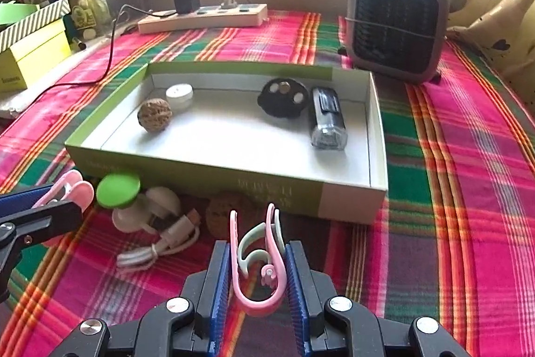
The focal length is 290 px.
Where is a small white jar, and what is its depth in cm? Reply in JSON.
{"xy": [179, 96], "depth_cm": 26.1}
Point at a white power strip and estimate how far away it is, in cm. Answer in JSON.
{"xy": [203, 18], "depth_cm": 45.9}
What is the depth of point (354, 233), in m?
0.172
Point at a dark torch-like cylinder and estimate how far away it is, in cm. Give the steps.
Location: (328, 119)
Edges: (314, 118), (343, 118)
Apparent size = 343 - 314 = 29 px
True size ~ 2.3 cm
Distance from the camera = focal length * true size / apparent size = 290 * 2.3 / 29 = 23.0 cm
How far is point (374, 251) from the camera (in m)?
0.162
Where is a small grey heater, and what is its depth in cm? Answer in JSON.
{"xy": [397, 23], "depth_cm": 25.2}
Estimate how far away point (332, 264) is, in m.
0.160
